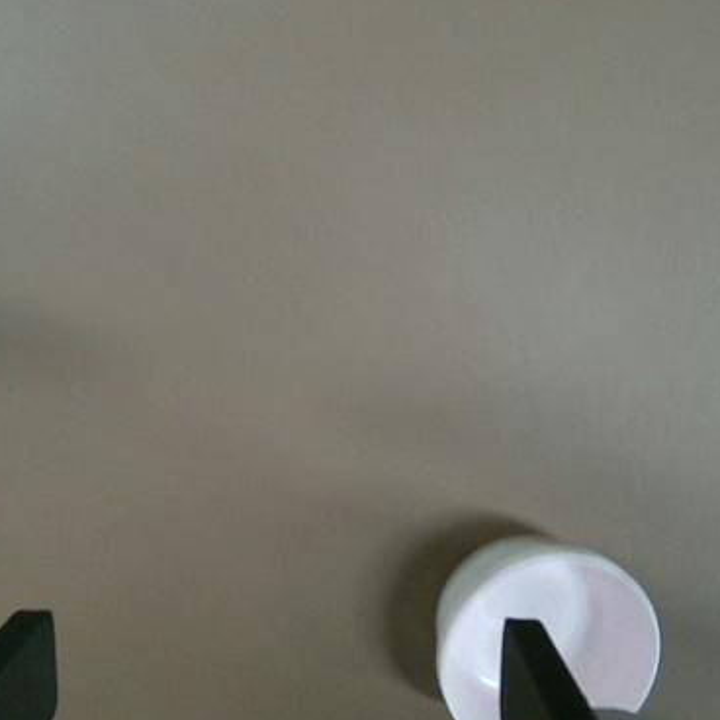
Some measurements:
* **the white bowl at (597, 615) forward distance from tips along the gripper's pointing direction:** 237mm
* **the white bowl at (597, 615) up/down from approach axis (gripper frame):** 89mm down
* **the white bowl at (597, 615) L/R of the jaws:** right
